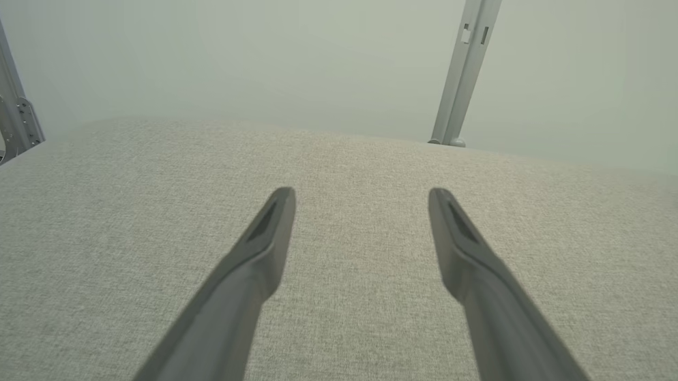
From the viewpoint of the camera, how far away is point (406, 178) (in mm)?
354

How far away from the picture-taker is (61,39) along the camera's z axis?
2.091 ft

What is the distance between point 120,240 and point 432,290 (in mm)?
228

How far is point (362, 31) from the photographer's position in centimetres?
63.7

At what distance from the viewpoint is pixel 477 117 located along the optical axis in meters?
0.726

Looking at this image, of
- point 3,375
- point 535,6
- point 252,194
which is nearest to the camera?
point 3,375

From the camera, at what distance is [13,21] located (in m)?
0.615

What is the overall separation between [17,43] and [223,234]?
0.740 m

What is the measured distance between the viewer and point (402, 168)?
0.373 meters

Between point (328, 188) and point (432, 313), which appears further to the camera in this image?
point (328, 188)

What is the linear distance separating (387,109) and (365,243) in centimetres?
52.7

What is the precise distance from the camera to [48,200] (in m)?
0.278

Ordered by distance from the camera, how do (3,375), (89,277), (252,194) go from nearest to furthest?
(3,375) → (89,277) → (252,194)

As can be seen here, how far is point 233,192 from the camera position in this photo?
30.5 centimetres

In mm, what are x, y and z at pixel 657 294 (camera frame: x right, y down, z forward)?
(257, 85, 252)

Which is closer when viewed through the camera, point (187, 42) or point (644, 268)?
point (644, 268)

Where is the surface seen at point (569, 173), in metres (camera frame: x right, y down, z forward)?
(0.298, -0.022, 0.415)

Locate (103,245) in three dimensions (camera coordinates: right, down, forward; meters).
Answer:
(-0.168, 0.039, 0.243)

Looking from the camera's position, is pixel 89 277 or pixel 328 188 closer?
pixel 89 277

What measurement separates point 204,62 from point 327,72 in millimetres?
248

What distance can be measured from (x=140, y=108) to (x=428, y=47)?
0.622 metres

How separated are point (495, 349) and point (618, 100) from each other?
88.8cm

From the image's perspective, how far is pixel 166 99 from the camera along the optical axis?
71.4 cm
